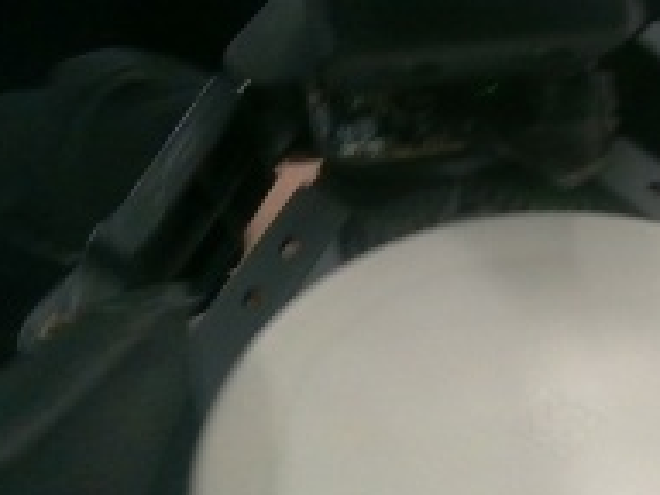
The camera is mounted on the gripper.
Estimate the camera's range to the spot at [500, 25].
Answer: 9.8 cm.
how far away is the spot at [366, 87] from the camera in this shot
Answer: 11.8 cm.
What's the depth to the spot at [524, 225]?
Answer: 8.9 cm.
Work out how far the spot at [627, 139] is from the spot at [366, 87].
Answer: 4.6 cm.
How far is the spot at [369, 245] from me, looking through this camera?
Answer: 12.3 cm.
